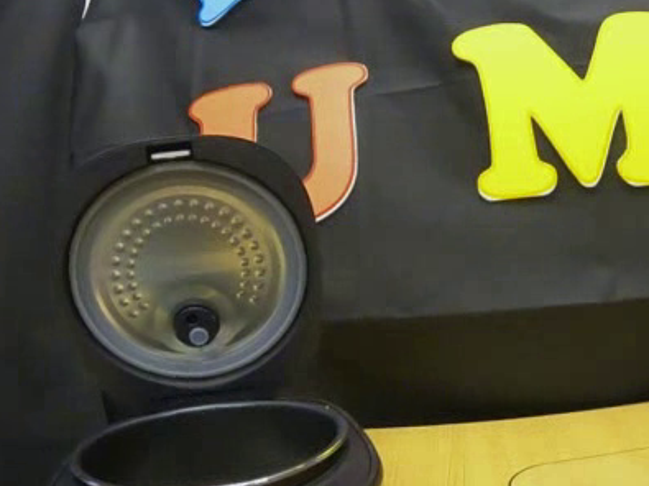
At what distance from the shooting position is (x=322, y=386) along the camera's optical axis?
73.8 cm

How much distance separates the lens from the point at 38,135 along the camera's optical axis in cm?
87.4

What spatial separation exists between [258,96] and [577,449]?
2.454 ft

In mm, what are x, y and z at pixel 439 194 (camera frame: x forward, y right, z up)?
(686, 153, 76)

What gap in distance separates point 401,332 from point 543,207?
0.876 ft

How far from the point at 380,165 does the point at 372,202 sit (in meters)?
0.06

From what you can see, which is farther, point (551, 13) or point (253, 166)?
point (551, 13)

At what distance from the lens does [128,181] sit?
1.181 ft

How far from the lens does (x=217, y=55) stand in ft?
2.89

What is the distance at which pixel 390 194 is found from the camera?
0.71 metres

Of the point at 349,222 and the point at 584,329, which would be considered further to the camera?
the point at 349,222

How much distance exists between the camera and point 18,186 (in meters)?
0.83

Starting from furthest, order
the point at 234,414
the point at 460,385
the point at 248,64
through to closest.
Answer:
the point at 248,64
the point at 460,385
the point at 234,414

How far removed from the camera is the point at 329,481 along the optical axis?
0.24 m

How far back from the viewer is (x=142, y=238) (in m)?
0.38

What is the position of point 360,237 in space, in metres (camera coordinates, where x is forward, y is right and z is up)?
(0.724, 0.050, 0.010)

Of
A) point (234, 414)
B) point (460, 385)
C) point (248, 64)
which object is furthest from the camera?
point (248, 64)

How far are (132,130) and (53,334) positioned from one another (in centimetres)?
43.7

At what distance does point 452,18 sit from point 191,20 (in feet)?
1.70

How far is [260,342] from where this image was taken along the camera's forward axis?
409mm

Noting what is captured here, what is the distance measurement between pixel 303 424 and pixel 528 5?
2.215 ft

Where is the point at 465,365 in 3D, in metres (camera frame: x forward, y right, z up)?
(0.664, 0.190, -0.185)
